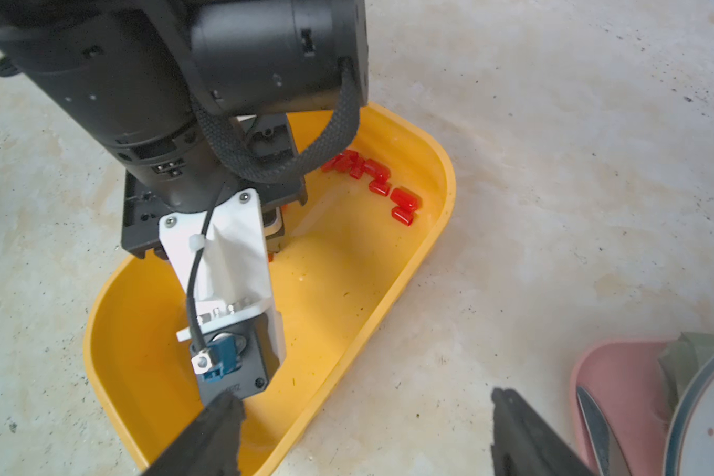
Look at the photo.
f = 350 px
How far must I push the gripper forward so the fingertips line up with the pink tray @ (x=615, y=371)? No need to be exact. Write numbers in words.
nine centimetres
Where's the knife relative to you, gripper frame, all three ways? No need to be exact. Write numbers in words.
right by fourteen centimetres, down by twelve centimetres, forward by five centimetres
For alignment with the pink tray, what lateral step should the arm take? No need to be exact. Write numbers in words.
right by fifteen centimetres
